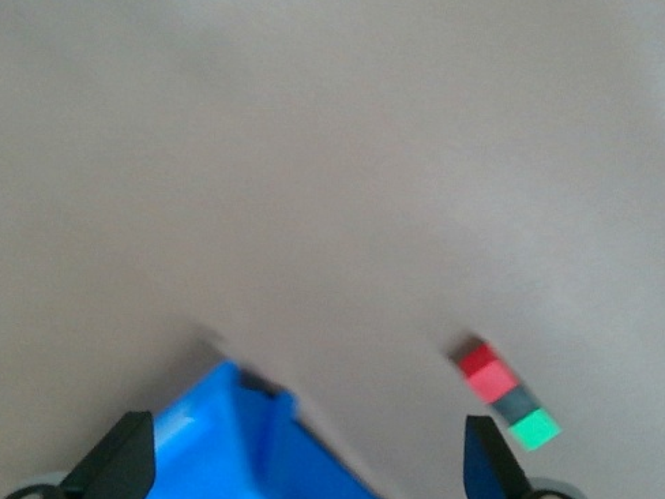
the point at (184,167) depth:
44.9 cm.
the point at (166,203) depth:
45.8 cm.
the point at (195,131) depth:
44.0 cm.
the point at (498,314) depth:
47.5 cm.
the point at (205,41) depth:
42.0 cm.
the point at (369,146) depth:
43.7 cm.
